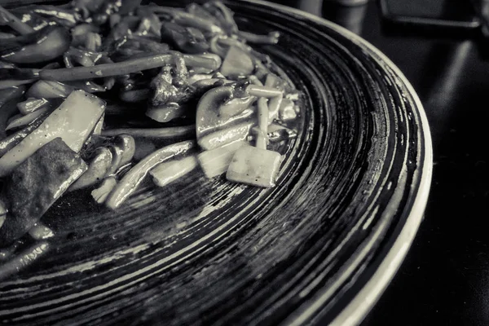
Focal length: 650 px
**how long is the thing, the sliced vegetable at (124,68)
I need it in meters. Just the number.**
0.080

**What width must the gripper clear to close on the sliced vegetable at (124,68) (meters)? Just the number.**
0.006

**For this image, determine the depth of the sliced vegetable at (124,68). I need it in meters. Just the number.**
0.301

